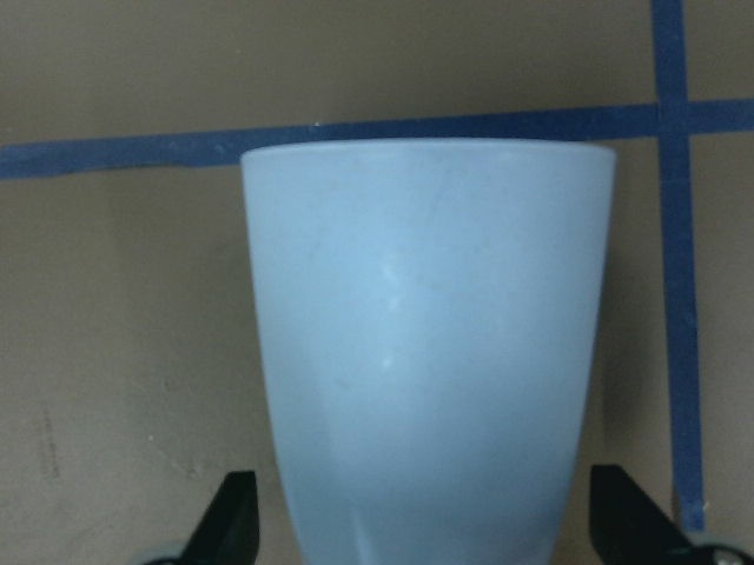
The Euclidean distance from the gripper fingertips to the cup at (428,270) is 0.089m.
